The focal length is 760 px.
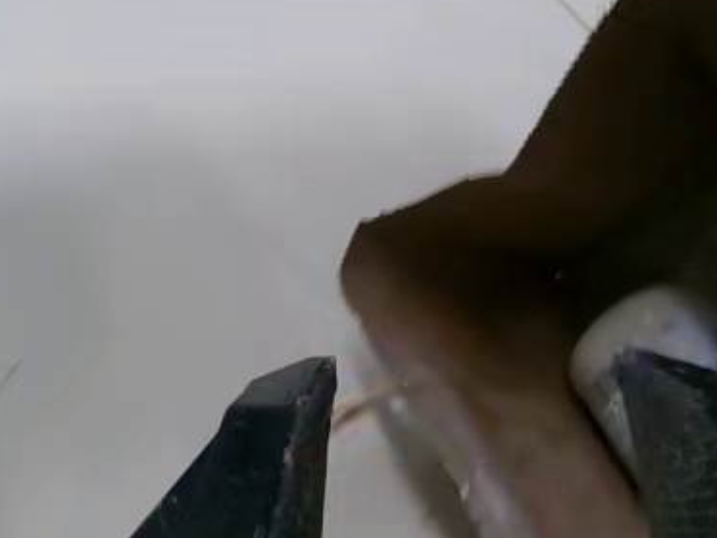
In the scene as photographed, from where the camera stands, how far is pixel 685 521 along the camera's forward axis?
76 millimetres

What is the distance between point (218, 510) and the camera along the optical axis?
0.067 meters

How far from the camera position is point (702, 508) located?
0.072 metres

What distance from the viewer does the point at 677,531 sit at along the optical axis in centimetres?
7.8

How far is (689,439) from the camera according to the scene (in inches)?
2.99

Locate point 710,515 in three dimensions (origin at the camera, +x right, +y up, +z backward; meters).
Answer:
(0.034, -0.024, -0.070)

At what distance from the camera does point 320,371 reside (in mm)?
90

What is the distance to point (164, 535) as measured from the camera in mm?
65

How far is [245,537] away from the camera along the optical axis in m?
0.064

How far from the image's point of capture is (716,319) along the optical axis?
0.225 metres
